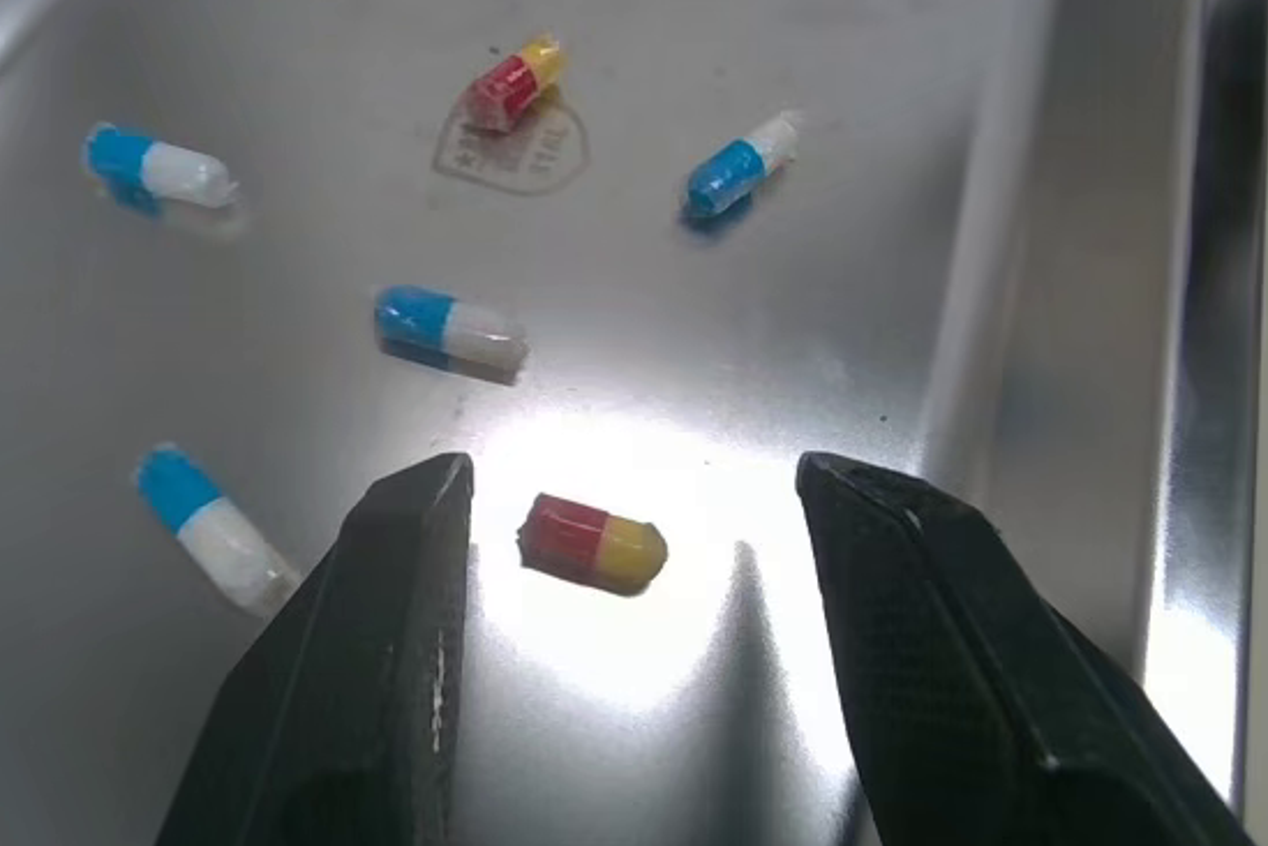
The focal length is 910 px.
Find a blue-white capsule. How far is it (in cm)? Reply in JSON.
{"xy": [428, 320], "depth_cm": 12.3}
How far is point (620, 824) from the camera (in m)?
0.103
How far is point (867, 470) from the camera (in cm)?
9.0
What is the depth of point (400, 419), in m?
0.124
